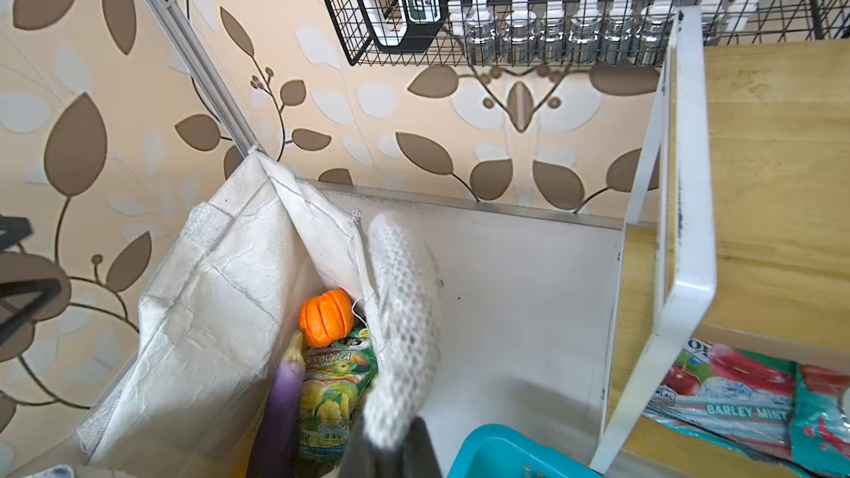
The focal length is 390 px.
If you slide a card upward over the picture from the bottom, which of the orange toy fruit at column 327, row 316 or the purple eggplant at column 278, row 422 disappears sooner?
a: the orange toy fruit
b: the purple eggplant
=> b
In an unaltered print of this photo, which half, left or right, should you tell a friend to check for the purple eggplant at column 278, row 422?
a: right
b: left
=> b
